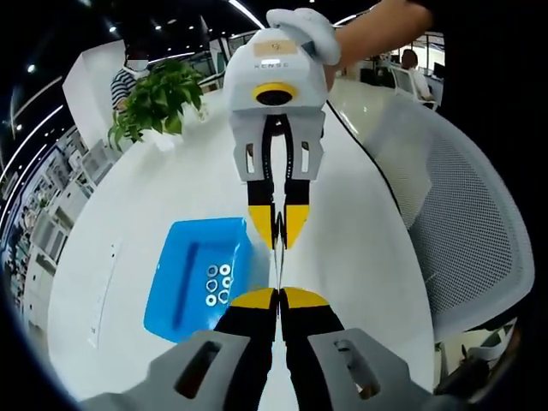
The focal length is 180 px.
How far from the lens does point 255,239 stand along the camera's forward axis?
0.268 meters

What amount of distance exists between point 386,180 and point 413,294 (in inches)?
8.58

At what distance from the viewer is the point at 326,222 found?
26.7 cm

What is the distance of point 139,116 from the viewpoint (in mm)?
393

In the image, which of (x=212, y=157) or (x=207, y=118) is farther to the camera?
(x=207, y=118)

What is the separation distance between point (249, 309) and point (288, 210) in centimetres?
9.7

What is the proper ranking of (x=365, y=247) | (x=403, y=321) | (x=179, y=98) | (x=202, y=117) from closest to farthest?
(x=403, y=321) < (x=365, y=247) < (x=179, y=98) < (x=202, y=117)

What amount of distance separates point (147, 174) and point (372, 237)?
65.0 centimetres

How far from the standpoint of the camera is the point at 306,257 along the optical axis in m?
0.235

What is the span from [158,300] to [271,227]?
0.184 meters

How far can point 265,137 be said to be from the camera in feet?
0.502

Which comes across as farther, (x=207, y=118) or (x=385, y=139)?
(x=207, y=118)

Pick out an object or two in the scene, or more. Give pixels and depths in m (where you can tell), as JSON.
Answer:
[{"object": "container", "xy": [184, 277], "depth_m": 0.231}, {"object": "grey mesh chair", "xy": [454, 232]}, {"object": "tweezers", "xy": [278, 268], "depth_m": 0.230}]

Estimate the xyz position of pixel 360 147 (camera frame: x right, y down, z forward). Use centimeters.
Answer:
(19.9, -14.0, 38.6)

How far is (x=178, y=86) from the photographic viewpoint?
411mm

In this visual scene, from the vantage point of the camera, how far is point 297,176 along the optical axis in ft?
0.507

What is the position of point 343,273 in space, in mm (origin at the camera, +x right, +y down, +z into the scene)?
(84, 86, 210)

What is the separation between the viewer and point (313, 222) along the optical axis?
0.271 m
